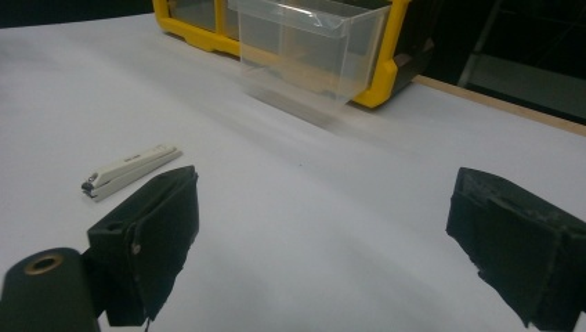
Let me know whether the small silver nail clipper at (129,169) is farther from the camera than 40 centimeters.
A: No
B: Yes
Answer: A
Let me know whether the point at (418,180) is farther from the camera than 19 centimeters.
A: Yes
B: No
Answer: A
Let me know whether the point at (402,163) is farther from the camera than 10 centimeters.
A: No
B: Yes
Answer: B
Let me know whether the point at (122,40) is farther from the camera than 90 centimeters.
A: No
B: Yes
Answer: A
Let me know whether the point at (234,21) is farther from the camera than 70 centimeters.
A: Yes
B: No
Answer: B
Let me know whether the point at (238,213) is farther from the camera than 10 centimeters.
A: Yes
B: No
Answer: A
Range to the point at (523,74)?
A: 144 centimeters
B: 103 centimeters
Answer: A
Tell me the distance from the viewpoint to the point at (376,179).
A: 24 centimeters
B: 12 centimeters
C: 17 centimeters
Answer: A
